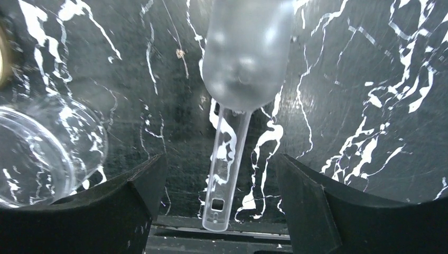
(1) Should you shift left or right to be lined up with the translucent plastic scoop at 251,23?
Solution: Right, I think.
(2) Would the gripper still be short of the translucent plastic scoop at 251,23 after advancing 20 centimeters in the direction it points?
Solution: No.
